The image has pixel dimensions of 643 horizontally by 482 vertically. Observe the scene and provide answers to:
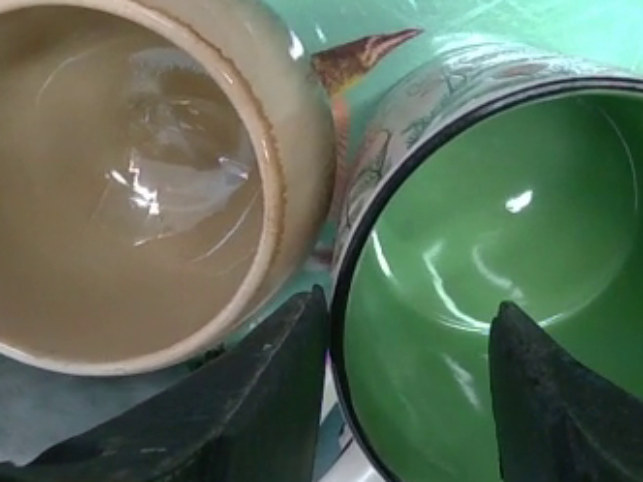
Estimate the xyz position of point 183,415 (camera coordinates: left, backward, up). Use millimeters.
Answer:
(15, -89, -20)

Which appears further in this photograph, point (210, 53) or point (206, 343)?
point (206, 343)

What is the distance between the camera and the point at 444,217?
0.787 feet

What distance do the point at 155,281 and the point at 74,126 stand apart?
53 millimetres

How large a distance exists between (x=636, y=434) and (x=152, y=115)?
189 millimetres

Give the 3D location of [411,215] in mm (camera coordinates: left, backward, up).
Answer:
(-29, -238, 8)

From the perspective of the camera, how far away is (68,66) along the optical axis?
8.67 inches

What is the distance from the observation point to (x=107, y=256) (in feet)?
0.748

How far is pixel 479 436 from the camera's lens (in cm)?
19.3

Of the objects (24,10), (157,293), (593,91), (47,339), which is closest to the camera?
(593,91)

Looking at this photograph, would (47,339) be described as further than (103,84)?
No

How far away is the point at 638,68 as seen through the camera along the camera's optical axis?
234 mm

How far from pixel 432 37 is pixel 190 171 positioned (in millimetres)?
87

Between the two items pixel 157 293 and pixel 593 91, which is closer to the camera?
pixel 593 91

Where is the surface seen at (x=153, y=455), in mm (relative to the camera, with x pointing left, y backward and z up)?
(15, -74, -20)

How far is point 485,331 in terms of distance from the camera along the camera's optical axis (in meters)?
0.245

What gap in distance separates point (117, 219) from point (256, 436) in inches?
6.47

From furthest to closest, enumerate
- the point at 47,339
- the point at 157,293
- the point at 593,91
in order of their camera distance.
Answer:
the point at 157,293 → the point at 47,339 → the point at 593,91

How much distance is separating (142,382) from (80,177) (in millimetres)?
64

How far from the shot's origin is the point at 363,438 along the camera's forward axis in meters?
0.156

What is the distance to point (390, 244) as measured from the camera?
23.9 cm

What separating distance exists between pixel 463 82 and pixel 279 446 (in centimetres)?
9.3

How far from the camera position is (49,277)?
0.677 feet
